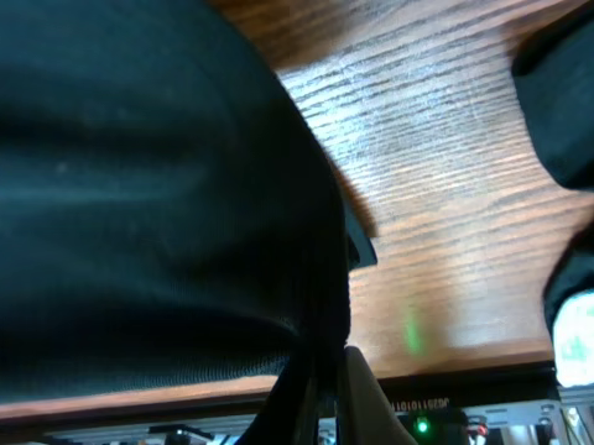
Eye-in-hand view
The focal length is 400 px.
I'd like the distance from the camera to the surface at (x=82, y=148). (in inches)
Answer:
That's 5.5 inches.
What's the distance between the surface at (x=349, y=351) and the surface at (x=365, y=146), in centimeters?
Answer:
About 8.0 centimeters apart.
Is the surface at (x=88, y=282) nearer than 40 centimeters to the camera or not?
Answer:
Yes
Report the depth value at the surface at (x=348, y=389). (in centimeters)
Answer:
Close to 6.9 centimeters.
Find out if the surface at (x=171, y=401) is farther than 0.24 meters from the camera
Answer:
Yes
